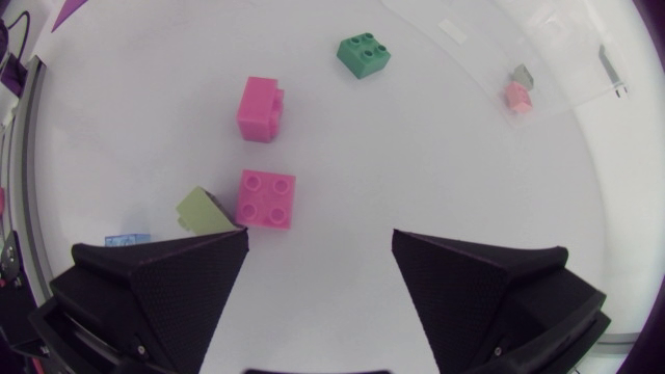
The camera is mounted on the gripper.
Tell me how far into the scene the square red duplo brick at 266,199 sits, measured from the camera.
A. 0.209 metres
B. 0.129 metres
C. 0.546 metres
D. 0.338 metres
B
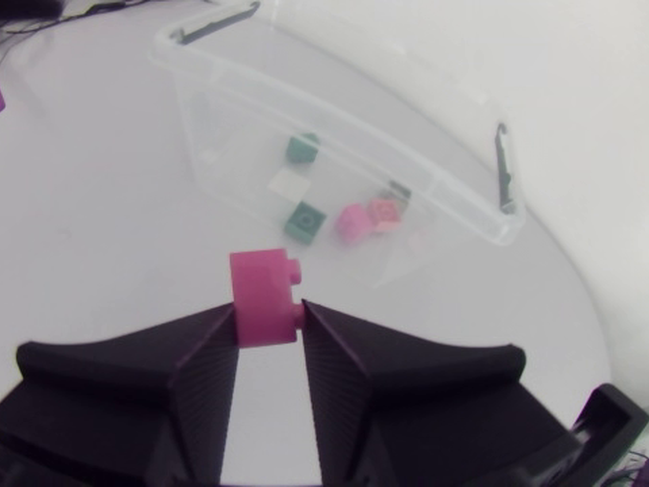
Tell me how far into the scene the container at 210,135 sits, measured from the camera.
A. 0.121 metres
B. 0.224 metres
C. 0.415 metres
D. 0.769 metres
B
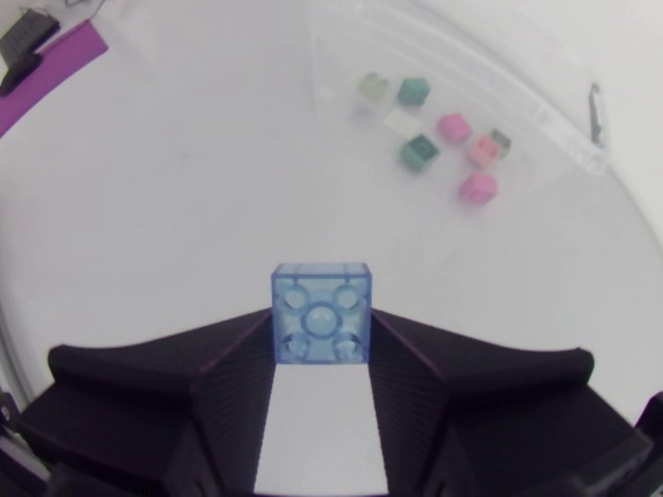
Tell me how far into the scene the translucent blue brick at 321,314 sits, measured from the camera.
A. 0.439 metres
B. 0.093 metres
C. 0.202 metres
B
